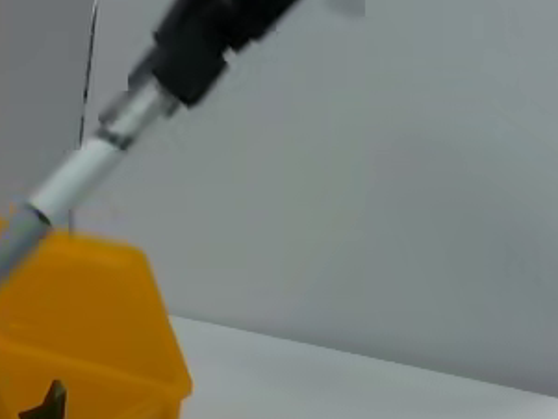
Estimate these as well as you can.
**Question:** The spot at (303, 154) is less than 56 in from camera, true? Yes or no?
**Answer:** yes

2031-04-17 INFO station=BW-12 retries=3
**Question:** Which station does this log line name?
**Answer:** The log line names station BW-12.

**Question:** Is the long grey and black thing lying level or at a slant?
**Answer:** It is at a slant, running from the lower left up towards the top of the photo.

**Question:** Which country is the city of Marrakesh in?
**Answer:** Marrakesh is in Morocco.

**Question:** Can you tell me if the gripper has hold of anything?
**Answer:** I can't say for sure, because no gripper fingers are clearly visible closing on anything, though a blurry grey and black rod-like thing crosses the upper left.

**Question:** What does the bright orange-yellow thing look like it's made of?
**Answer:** It seems to be made of smooth plastic.

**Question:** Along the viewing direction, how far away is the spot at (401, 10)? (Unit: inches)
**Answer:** about 32.9 in

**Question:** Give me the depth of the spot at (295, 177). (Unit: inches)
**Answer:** about 34.3 in

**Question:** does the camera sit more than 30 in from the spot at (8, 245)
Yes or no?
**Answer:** no

